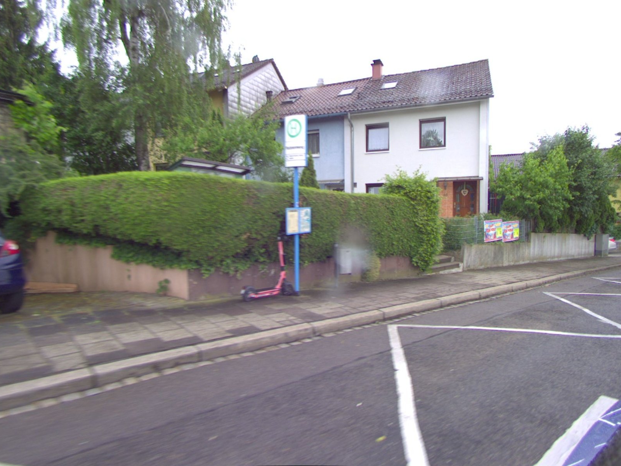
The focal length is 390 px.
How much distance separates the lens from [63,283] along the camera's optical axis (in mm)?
8392

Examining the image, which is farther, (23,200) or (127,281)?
(23,200)

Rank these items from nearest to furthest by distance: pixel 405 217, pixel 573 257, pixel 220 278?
pixel 220 278
pixel 405 217
pixel 573 257

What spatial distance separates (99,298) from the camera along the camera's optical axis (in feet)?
21.1

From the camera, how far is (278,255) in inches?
295

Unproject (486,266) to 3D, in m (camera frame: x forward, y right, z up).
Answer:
(13.15, 5.92, -1.09)

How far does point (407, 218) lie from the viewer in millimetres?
10124

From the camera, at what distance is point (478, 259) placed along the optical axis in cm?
1279

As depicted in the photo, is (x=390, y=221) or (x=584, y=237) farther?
(x=584, y=237)

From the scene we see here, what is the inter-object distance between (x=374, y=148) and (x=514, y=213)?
6688 mm

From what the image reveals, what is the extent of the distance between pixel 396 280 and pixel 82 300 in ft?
22.3

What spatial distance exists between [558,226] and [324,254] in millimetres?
13688

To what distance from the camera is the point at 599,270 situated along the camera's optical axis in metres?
14.5

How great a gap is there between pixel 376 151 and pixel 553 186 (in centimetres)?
735

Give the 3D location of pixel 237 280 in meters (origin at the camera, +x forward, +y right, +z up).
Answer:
(7.06, -1.35, -0.84)

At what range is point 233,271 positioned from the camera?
694 cm

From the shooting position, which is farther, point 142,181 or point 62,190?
point 62,190

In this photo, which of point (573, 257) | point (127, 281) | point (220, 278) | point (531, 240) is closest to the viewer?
point (220, 278)

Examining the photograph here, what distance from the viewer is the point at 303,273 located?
810 centimetres

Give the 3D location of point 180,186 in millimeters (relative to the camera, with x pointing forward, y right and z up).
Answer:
(5872, -2000, 681)

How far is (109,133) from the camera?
1420cm

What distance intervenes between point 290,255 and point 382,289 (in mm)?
2103

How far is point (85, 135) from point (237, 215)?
10032mm
